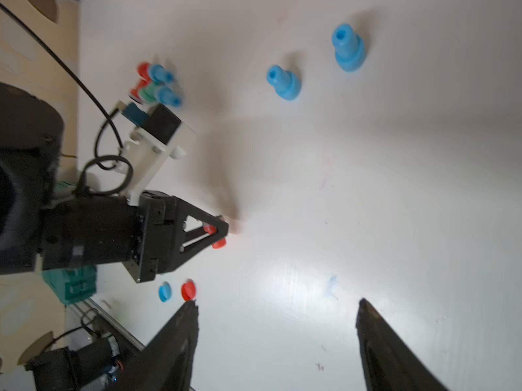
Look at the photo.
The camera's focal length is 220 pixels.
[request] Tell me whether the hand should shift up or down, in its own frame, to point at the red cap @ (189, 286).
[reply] down
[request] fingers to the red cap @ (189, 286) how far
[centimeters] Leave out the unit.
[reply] 28.1
